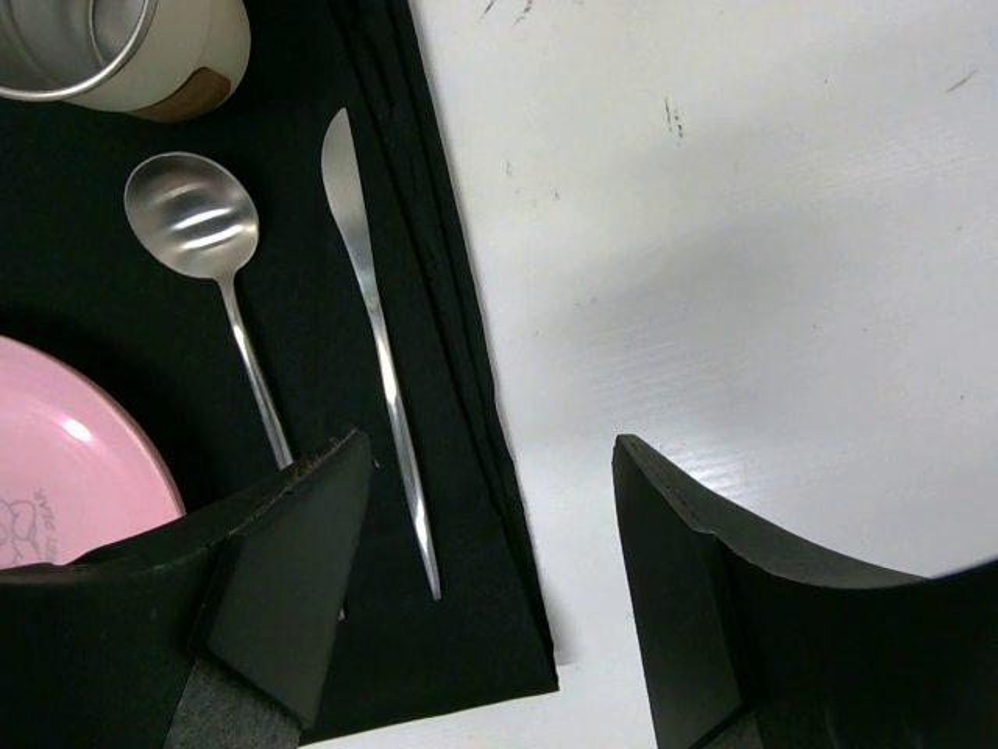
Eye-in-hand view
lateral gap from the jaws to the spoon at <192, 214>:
5 inches to the left
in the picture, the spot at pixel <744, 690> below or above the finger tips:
below
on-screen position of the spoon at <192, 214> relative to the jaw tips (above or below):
above
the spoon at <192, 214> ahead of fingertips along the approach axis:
5 inches
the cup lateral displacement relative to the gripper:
4 inches to the left
